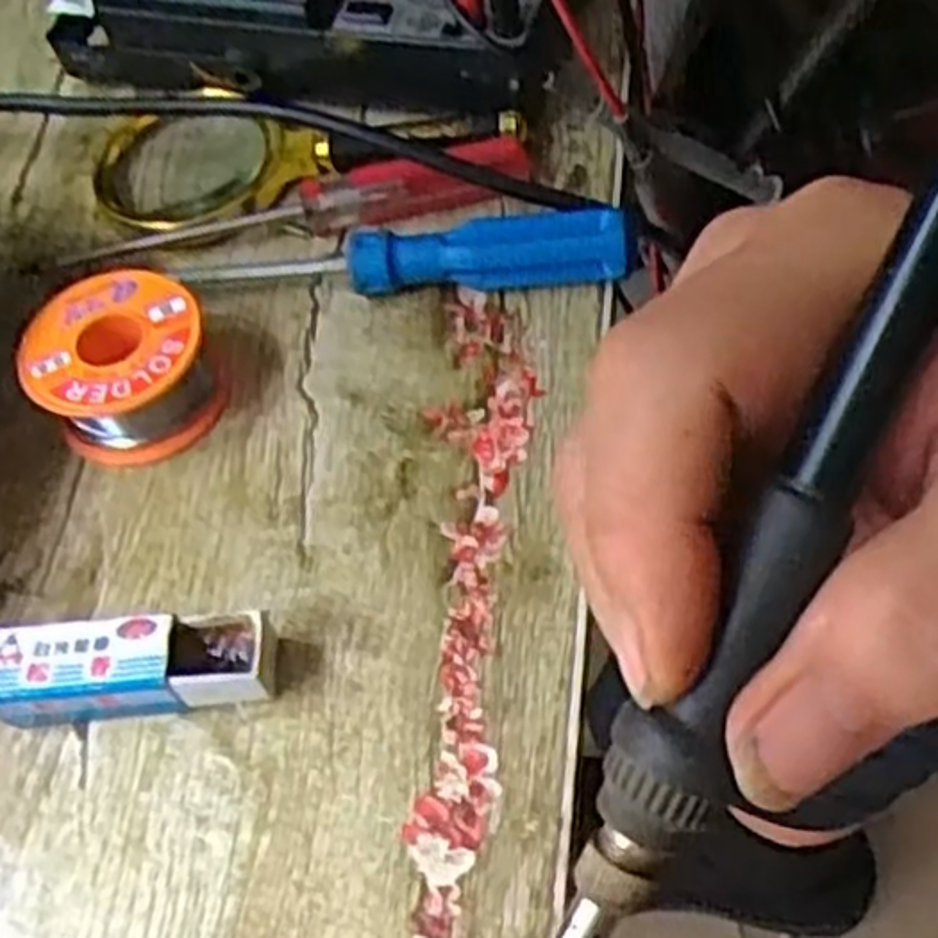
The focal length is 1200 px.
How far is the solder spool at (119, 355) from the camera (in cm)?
37.0
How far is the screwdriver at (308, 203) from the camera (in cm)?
40.8
